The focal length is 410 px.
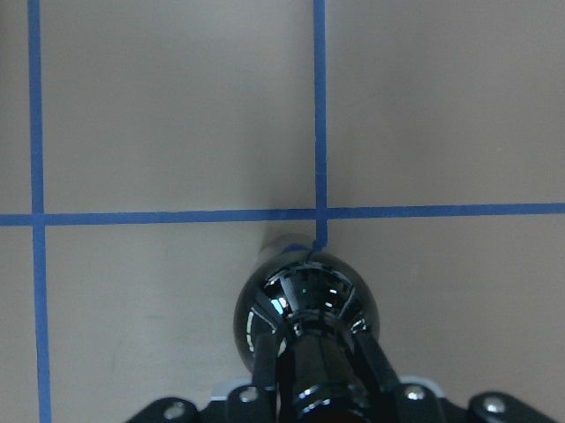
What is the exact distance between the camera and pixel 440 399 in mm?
116

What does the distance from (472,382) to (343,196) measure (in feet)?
0.680

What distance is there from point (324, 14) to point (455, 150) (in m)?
0.166

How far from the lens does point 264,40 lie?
1.150 ft

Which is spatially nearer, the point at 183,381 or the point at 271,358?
the point at 271,358

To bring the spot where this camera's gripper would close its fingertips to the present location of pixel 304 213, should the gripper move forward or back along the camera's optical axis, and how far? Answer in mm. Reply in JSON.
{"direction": "forward", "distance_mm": 196}

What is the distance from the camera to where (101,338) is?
34.9 cm

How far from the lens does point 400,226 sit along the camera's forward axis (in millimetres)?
362

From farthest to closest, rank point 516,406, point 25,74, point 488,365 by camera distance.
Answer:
1. point 488,365
2. point 25,74
3. point 516,406

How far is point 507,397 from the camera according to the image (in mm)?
108

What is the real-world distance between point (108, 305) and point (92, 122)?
15.7cm

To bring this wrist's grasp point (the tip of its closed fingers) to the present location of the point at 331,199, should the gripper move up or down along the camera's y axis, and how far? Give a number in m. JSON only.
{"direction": "up", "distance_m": 0.068}

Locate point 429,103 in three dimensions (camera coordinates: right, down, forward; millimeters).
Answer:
(126, -95, 360)

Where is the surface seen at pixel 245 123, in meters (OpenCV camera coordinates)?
(-0.035, -0.075, 0.352)

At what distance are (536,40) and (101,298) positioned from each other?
44.5 cm

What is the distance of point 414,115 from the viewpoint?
1.181 ft

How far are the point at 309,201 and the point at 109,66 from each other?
20.4 cm

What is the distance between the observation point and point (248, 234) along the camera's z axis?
1.163ft

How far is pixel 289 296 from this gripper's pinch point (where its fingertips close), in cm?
3.3

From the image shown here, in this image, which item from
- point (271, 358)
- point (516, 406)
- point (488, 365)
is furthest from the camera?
point (488, 365)

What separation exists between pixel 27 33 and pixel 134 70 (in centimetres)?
9.3

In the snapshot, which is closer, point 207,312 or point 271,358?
point 271,358

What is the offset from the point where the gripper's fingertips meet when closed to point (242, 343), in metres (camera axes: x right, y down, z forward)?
(-0.033, 0.005, 0.036)

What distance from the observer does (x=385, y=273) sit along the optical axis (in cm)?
36.2

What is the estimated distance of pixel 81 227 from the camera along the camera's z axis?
0.346m

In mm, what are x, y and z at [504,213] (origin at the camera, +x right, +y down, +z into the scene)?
(196, 3, 367)
